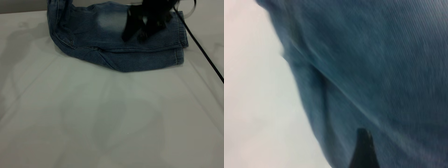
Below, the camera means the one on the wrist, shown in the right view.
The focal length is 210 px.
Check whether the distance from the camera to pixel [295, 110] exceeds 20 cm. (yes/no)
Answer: Yes.
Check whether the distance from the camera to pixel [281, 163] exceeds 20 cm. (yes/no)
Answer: Yes.
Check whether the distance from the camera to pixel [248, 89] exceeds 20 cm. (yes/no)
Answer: Yes.
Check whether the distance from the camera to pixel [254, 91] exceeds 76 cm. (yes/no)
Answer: No.
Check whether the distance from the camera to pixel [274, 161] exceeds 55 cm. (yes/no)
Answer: No.
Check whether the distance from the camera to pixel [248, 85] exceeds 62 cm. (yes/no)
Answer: No.
